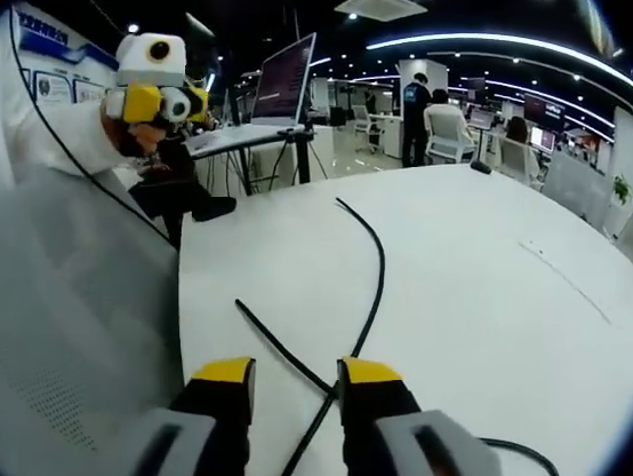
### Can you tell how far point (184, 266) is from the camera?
333 mm.

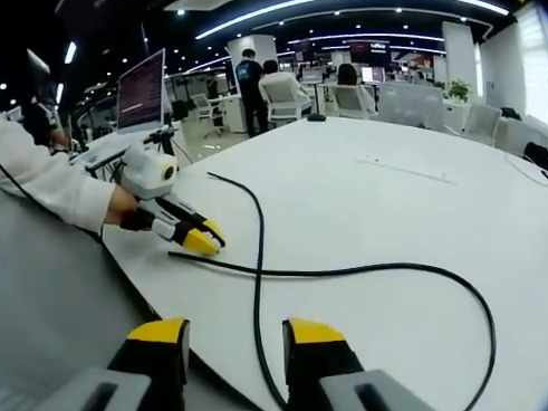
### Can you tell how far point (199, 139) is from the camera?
4408 mm.

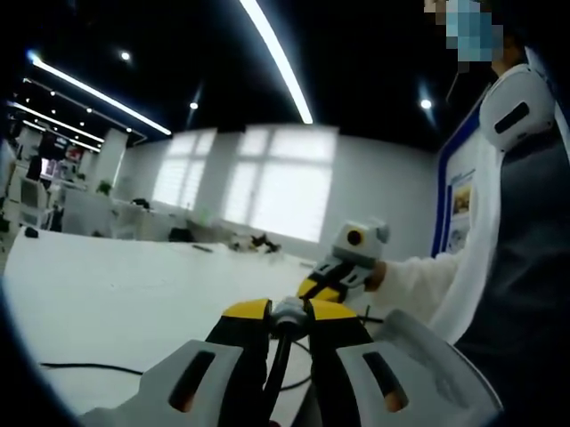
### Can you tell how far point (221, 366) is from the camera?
45 mm.

